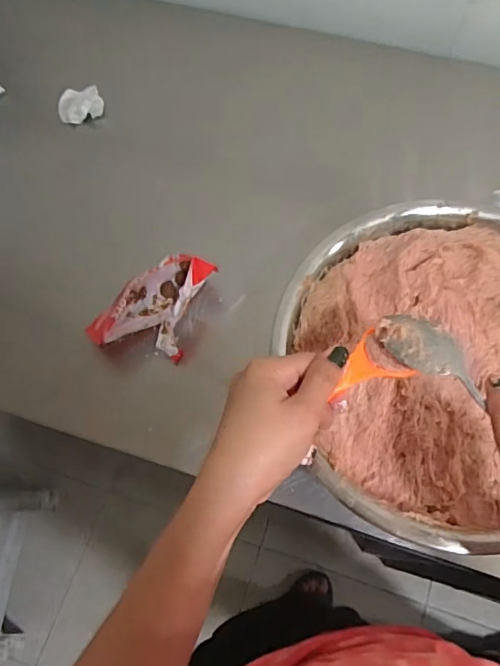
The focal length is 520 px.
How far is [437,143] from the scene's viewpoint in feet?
2.16

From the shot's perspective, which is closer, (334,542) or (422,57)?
(422,57)

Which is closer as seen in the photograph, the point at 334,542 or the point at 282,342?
the point at 282,342

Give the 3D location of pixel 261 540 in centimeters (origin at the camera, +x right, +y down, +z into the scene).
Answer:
(2.6, 48.5, 118.5)

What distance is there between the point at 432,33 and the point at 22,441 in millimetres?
1236

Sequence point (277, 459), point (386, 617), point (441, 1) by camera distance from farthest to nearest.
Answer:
point (386, 617) > point (441, 1) > point (277, 459)

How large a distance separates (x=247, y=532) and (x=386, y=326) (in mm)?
993

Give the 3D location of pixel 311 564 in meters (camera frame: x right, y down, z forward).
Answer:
(0.143, 0.536, 1.171)

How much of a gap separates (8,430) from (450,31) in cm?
128.9

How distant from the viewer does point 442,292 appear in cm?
43.8

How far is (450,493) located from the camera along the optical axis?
0.39 metres

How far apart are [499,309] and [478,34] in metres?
0.44

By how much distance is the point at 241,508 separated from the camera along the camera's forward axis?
0.28 meters

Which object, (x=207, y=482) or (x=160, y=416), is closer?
(x=207, y=482)

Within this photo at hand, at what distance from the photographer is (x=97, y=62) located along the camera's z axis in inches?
28.21

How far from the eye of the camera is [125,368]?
0.57 metres

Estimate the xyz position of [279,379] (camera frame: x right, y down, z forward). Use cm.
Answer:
(1.8, 2.8, 30.8)

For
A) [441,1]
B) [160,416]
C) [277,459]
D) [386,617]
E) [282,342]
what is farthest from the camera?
[386,617]

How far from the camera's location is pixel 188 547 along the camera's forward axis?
10.98 inches

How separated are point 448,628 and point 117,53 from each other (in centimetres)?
127.5

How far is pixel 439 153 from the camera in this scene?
65.4 centimetres

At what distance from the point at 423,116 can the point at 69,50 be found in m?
0.48

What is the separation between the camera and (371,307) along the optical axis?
1.434ft
